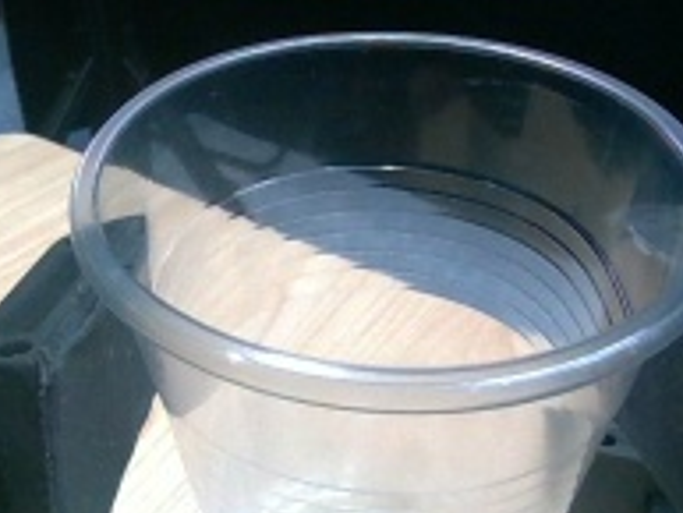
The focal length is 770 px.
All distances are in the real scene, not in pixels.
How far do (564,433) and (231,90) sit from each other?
5.8cm

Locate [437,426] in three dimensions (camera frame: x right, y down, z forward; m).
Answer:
(0.008, 0.014, 0.064)

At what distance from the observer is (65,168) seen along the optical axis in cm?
47.1

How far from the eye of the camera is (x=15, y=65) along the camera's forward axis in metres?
1.355

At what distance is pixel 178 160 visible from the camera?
9.6cm

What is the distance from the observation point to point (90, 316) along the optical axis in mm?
79

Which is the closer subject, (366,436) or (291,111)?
(366,436)

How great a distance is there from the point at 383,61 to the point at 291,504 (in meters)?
0.063

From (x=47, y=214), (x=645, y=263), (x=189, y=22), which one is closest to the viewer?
(x=645, y=263)

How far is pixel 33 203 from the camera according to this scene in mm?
437

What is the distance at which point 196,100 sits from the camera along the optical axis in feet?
0.314

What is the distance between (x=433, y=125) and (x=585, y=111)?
0.081ft

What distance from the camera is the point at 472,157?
115 mm

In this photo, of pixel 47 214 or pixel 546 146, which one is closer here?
pixel 546 146

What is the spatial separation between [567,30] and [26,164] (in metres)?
0.735

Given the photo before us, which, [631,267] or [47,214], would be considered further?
[47,214]

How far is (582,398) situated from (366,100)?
0.061 m

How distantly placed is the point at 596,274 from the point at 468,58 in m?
0.033

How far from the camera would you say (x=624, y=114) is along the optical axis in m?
0.093

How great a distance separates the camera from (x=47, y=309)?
7.8 cm

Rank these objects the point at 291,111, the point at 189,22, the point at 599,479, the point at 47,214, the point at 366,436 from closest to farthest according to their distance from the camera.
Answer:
the point at 366,436 < the point at 291,111 < the point at 599,479 < the point at 47,214 < the point at 189,22

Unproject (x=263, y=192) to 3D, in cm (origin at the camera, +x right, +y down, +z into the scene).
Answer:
(-1.2, -0.9, 11.4)

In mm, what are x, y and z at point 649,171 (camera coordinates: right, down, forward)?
(35, -10, 90)
